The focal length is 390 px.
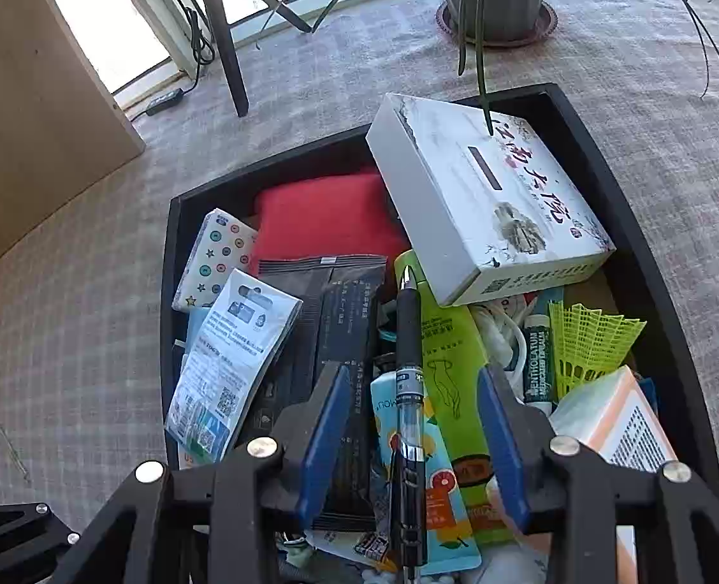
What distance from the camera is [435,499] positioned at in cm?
15.5

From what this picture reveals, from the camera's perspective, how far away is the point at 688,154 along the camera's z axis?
0.226 metres

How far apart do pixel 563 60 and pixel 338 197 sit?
10.46 inches

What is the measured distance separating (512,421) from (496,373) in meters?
0.021

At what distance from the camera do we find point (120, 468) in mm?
283

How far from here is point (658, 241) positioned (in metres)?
0.218

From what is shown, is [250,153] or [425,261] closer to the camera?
[425,261]

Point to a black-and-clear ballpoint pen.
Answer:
(410,420)

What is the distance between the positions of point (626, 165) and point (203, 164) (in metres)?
0.396

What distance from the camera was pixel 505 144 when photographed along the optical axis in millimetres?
209

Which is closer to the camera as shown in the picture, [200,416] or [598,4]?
[200,416]

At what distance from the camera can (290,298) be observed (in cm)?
19.3

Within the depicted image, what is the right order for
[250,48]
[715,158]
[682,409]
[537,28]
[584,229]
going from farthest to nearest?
[250,48] → [537,28] → [715,158] → [584,229] → [682,409]

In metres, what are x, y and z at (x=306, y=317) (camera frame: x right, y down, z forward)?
(-0.027, 0.013, 0.198)

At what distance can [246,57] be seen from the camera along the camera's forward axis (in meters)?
0.427

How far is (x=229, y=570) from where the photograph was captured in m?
0.048

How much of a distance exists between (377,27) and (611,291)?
37.8cm

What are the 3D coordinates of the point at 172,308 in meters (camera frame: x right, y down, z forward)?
(-0.133, 0.013, 0.256)
